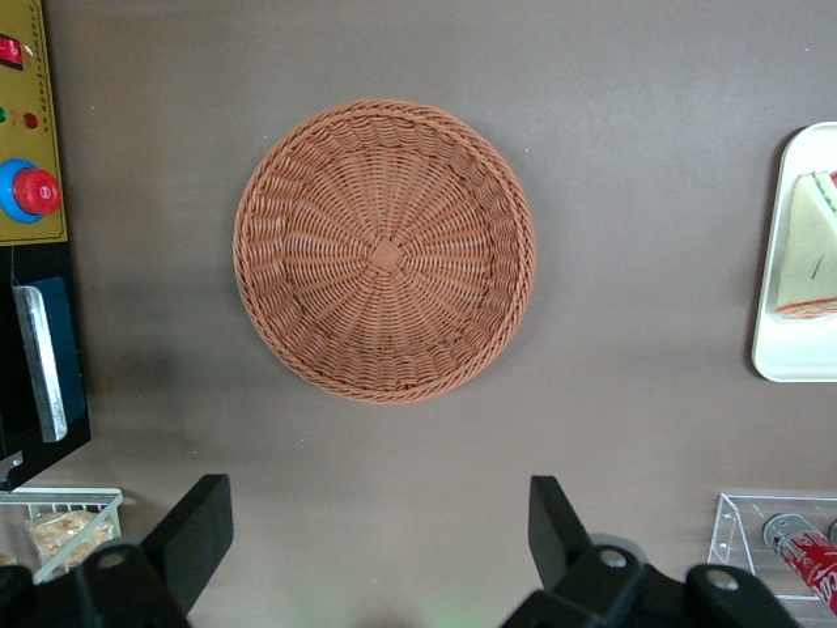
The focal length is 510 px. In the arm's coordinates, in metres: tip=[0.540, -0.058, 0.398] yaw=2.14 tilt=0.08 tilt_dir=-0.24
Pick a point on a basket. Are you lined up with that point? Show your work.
Basket: at (385, 234)
Spot straight below the gripper: (429, 291)
Error right in the image ≈ -0.044 m
Error up in the image ≈ 0.059 m
Image right, in the arm's axes = (cos(yaw), sin(yaw)) = (cos(2.14), sin(2.14)) = (-0.539, 0.842)
Image up, in the arm's axes = (-sin(yaw), cos(yaw)) = (-0.842, -0.539)
Move = error right × image right + error up × image up = -0.044 × (-0.539, 0.842) + 0.059 × (-0.842, -0.539) = (-0.026, -0.069) m
Goal = tip + move = (0.540, -0.058) + (-0.026, -0.069) = (0.514, -0.127) m
Distance to move = √((-0.026)² + (-0.069)²) = 0.074 m
Lined up (within 0.02 m)? 0.074 ≥ 0.02, so no
